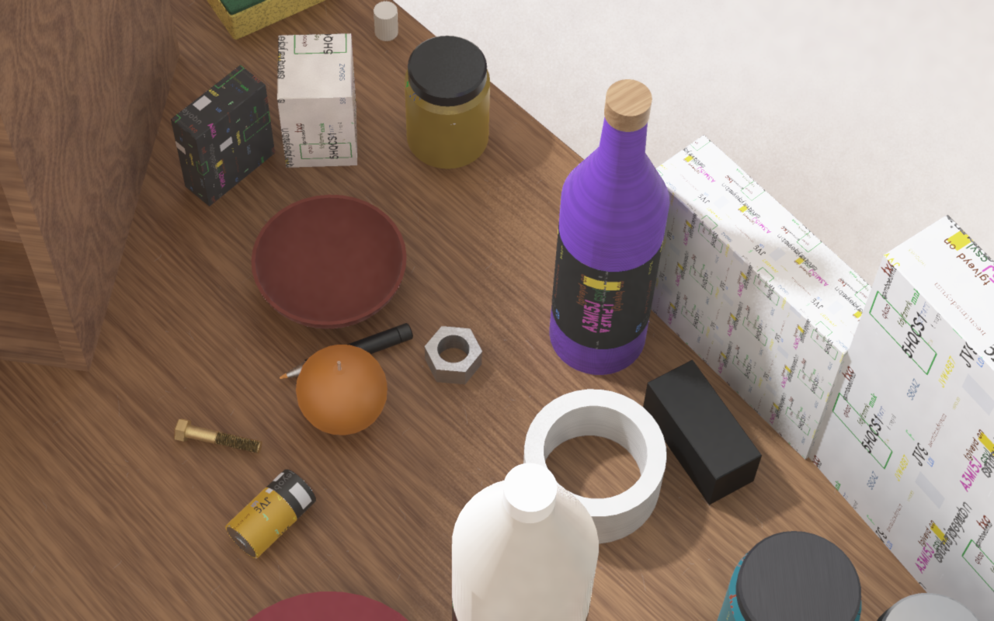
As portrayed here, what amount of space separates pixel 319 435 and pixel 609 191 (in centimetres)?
31.3

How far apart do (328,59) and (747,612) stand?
0.56m

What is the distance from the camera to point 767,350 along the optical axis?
1.34 meters

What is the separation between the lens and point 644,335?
1.42 meters

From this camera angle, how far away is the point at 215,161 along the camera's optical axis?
1468 millimetres

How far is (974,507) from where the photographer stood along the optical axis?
47.99 inches

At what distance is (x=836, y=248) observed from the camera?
2282 millimetres

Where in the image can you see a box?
(317, 100)

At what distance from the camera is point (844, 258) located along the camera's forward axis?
2274 mm

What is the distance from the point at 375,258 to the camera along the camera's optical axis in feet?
4.84

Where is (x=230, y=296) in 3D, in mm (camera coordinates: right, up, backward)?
(-211, 11, -1462)

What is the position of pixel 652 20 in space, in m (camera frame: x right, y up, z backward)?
(0.208, 0.387, -2.464)

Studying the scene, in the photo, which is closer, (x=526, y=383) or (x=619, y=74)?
(x=526, y=383)

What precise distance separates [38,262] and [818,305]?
1.787 ft

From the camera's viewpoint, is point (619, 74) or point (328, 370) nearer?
point (328, 370)

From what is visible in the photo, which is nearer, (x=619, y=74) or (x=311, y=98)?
(x=311, y=98)

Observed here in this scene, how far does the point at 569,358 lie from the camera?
4.678ft

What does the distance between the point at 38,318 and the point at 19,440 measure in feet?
0.33
